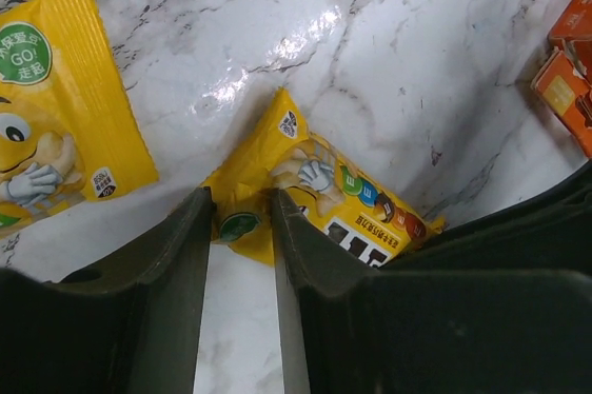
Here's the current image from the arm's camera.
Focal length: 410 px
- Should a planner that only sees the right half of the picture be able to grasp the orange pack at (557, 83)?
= yes
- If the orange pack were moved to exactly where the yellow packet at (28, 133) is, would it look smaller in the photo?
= no
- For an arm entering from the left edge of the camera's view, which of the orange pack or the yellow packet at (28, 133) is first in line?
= the yellow packet
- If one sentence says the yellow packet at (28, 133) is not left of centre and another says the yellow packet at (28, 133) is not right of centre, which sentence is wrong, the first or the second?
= the first
